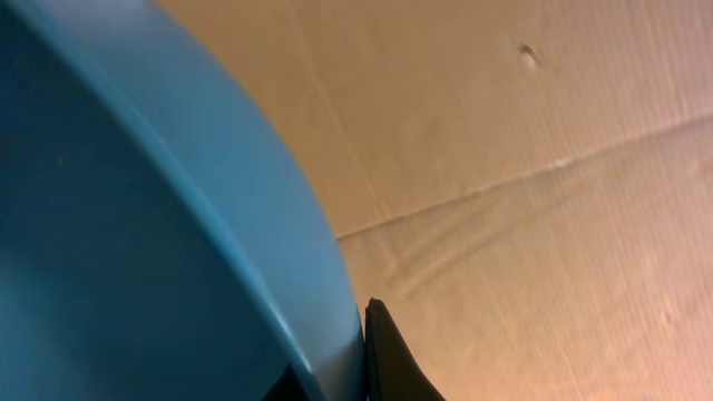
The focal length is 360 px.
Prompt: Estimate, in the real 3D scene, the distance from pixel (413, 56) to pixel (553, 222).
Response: 22.4 cm

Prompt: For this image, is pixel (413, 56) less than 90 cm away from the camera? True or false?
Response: true

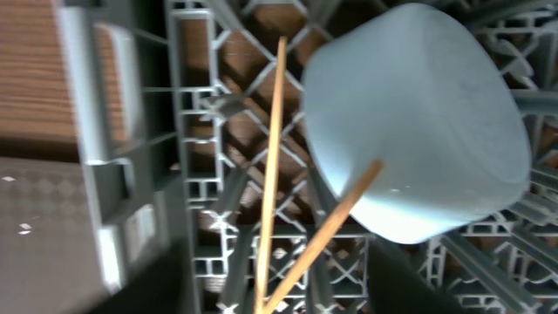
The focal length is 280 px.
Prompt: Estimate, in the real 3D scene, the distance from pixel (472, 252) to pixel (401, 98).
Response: 15.7 cm

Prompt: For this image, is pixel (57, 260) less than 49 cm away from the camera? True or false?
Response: true

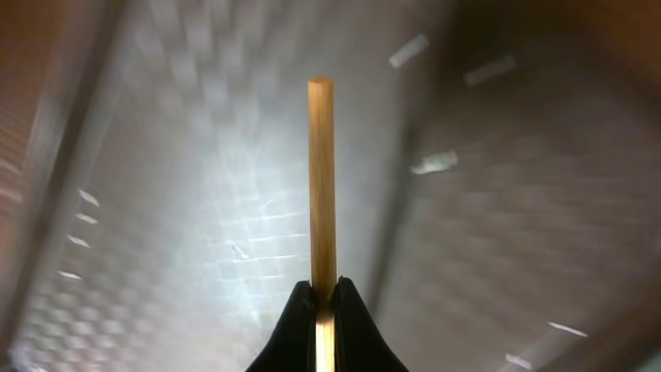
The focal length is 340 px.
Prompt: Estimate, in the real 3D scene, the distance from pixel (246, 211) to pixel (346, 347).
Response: 13.2 cm

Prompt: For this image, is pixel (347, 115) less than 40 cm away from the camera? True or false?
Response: true

